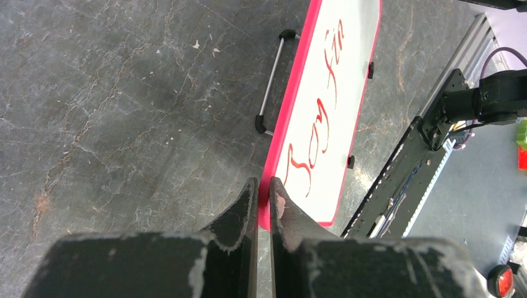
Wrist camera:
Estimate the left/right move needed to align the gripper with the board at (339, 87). right by 71 millimeters
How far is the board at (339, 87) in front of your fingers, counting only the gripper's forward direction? approximately 130 millimeters
